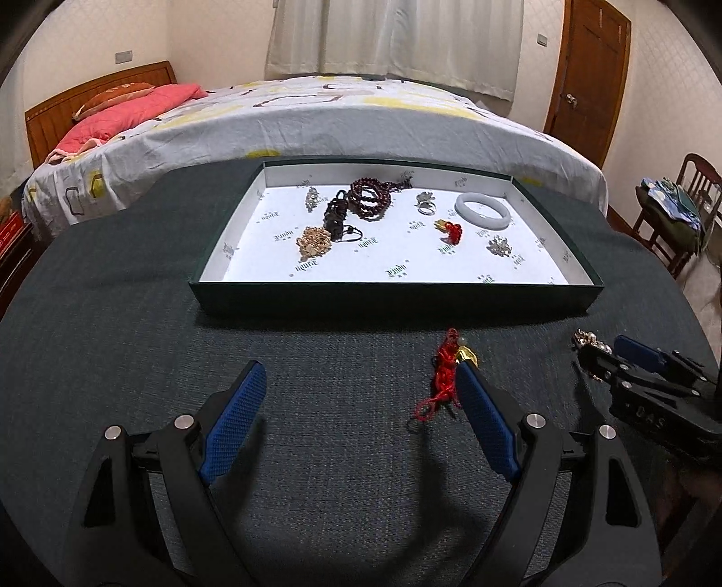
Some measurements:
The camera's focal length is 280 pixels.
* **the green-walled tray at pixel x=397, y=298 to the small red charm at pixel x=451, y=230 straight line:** 11.3 cm
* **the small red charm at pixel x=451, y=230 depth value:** 24.2 cm
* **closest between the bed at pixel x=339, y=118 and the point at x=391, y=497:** The point at x=391, y=497
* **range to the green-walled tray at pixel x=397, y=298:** 16.7 cm
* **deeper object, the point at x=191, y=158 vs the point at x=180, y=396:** The point at x=191, y=158
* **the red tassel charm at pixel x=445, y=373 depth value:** 14.8 cm
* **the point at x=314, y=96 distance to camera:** 58.9 cm
